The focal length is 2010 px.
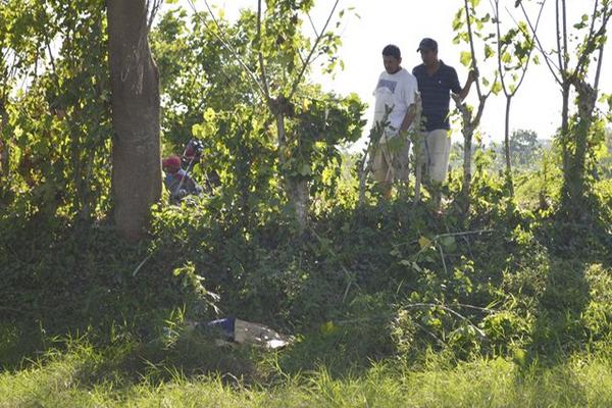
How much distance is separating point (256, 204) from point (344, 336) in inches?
127

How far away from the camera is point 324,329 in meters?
13.3

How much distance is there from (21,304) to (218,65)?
1085 cm

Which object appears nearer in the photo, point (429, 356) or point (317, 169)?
point (429, 356)

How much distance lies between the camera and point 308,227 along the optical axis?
646 inches

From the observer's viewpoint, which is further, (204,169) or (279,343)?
(204,169)

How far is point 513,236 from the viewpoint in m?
16.5

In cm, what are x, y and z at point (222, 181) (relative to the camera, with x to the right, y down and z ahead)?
(-69, -19, 1672)

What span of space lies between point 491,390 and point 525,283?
4079 millimetres

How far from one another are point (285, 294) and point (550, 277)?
2.03 m

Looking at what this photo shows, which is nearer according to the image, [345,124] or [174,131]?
[345,124]

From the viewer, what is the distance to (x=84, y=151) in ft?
53.7

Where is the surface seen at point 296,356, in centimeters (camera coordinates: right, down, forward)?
(-6, 97, 1273)

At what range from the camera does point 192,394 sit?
1114 centimetres

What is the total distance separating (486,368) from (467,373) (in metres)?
0.19

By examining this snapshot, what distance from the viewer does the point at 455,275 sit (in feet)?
47.9

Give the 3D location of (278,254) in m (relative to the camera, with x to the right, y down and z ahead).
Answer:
(-0.21, 0.39, 15.70)

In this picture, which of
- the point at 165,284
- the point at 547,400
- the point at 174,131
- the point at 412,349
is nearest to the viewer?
the point at 547,400

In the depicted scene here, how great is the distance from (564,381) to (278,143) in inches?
228

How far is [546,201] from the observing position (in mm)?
18203

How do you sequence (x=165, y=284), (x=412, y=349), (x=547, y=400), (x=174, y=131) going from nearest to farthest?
(x=547, y=400)
(x=412, y=349)
(x=165, y=284)
(x=174, y=131)

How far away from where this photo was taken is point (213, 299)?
14648mm

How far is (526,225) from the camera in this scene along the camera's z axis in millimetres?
16953
